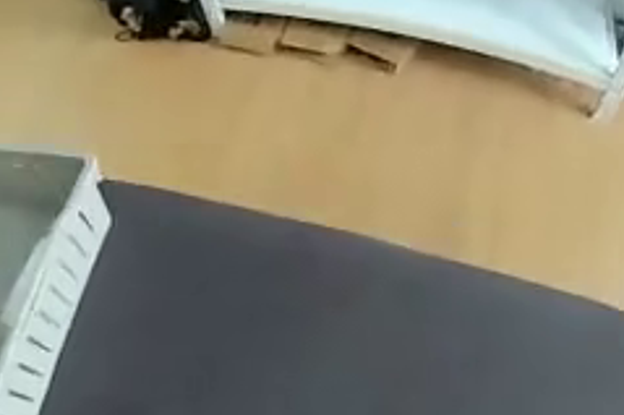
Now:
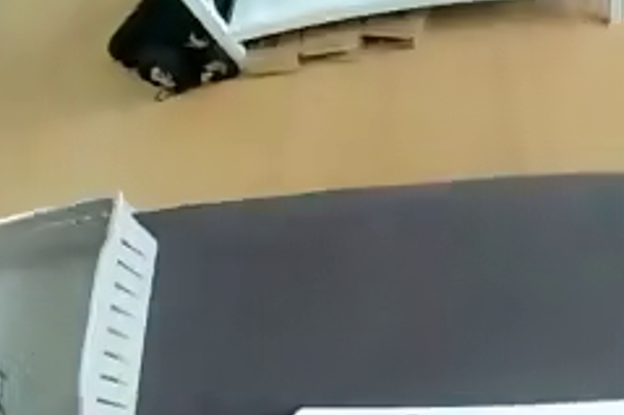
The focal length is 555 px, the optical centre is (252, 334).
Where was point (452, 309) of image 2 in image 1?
[424, 400]
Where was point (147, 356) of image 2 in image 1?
[68, 348]
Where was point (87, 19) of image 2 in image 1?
out of view
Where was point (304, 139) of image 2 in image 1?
[253, 127]
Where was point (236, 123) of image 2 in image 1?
[191, 93]
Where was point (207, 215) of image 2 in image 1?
[170, 205]
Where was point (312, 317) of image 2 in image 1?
[271, 363]
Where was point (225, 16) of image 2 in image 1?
out of view
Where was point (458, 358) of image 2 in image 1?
out of view
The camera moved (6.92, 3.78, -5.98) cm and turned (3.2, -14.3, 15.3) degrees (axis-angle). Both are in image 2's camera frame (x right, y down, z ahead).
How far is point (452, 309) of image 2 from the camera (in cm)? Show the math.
Match in image 1: (424, 400)
Lens distortion: too large to triangulate
Depth: about 38.2 cm
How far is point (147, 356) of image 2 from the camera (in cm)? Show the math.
Match in image 1: (68, 348)
Lens distortion: too large to triangulate
Depth: about 49.8 cm
